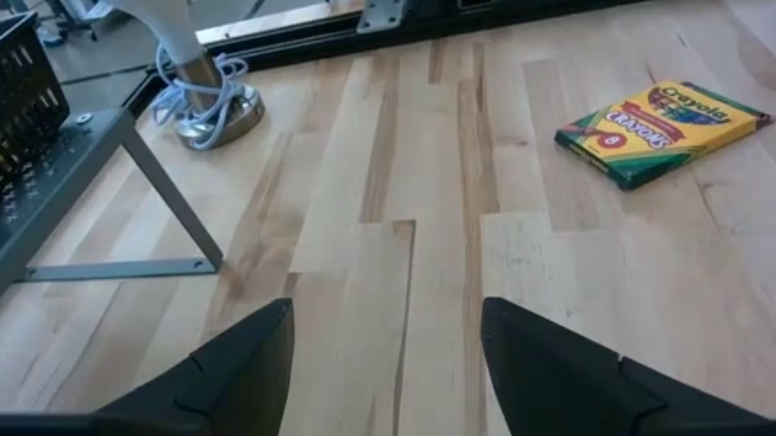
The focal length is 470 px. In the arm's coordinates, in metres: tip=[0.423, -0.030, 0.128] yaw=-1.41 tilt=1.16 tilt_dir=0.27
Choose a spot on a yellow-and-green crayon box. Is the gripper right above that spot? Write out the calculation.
Yellow-and-green crayon box: at (644, 135)
Spot straight below the gripper: below the image
Error right in the image ~ 0.163 m
Error up in the image ~ 0.206 m
Image right, in the arm's axes = (cos(yaw), sin(yaw)) = (cos(-1.41), sin(-1.41)) = (0.160, -0.987)
Image up, in the arm's axes = (-sin(yaw), cos(yaw)) = (0.987, 0.160)
Move = error right * image right + error up * image up = 0.163 * (0.160, -0.987) + 0.206 * (0.987, 0.160) = (0.229, -0.128) m
Goal = tip + move = (0.423, -0.030) + (0.229, -0.128) = (0.652, -0.158) m
Distance to move = sqrt(0.229**2 + (-0.128)**2) = 0.262 m
Lined up (within 0.02 m)? 0.262 >= 0.02, so no
